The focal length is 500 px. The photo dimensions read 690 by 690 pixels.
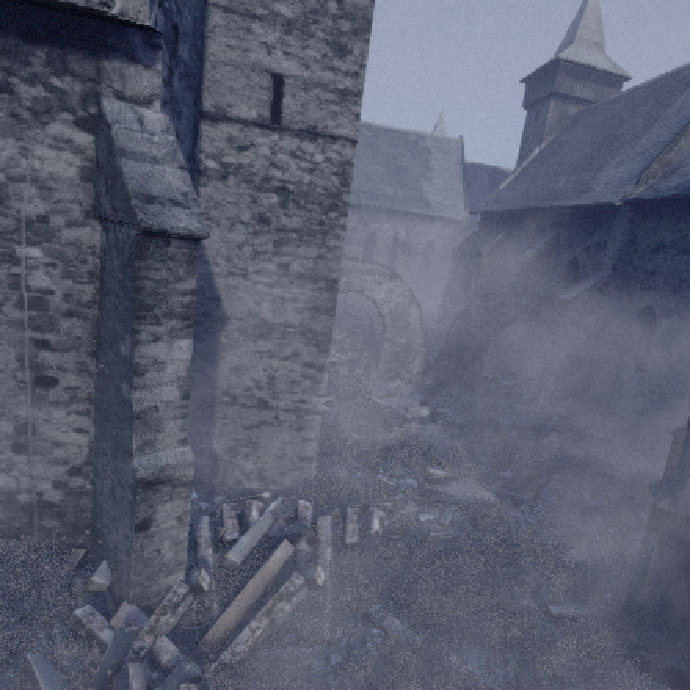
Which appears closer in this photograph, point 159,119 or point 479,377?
point 159,119

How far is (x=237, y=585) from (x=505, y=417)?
10049 millimetres

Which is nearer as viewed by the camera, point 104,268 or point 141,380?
point 141,380

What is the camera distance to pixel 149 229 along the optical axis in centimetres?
498

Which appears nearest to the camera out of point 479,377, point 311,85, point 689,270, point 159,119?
point 159,119

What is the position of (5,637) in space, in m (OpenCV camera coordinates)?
(-3.83, 3.33, 6.09)

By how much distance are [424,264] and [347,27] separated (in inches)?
1152

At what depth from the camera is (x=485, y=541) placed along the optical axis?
8.72 meters

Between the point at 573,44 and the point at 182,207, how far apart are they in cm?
2901

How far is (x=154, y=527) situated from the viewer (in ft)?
19.1

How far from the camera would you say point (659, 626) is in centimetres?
609

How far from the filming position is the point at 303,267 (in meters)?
8.94

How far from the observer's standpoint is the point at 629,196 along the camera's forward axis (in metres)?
14.8

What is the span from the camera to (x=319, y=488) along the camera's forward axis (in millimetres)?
9176

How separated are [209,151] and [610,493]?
10285mm

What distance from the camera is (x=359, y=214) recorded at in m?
35.2

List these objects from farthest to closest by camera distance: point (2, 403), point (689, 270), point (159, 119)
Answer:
point (689, 270)
point (2, 403)
point (159, 119)

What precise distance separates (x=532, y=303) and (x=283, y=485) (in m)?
11.0

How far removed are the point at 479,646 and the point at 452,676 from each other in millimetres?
715

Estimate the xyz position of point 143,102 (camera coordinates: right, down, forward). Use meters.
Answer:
(-2.29, -2.80, 6.00)

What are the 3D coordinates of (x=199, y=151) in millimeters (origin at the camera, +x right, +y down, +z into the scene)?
(-2318, -3151, 8381)

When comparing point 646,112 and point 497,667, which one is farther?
point 646,112

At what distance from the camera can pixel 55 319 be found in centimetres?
648
